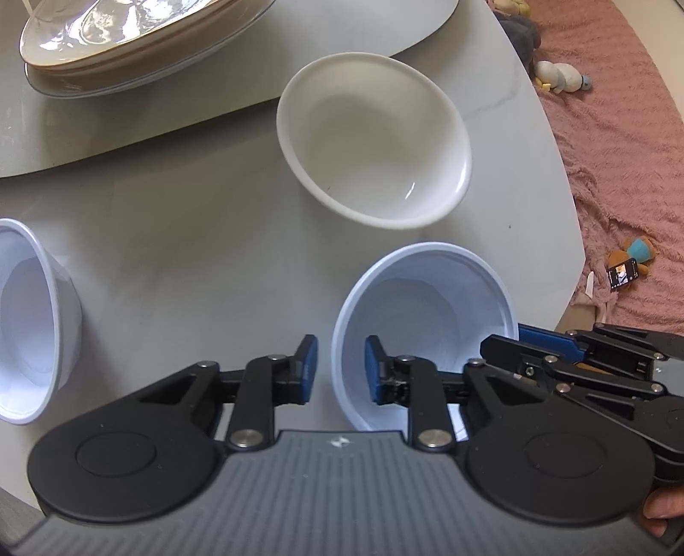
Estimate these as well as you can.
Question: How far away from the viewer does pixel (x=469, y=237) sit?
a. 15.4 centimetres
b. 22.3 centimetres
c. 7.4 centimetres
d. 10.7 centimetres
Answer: b. 22.3 centimetres

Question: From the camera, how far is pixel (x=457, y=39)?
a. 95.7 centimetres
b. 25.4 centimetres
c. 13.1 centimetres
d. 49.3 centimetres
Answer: b. 25.4 centimetres

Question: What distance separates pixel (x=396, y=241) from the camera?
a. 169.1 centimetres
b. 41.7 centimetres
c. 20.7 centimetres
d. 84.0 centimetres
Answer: c. 20.7 centimetres

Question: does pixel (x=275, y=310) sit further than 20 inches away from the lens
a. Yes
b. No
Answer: b. No

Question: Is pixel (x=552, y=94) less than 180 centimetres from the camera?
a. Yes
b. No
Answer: a. Yes

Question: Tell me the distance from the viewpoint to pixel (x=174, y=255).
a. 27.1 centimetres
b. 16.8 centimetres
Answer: b. 16.8 centimetres

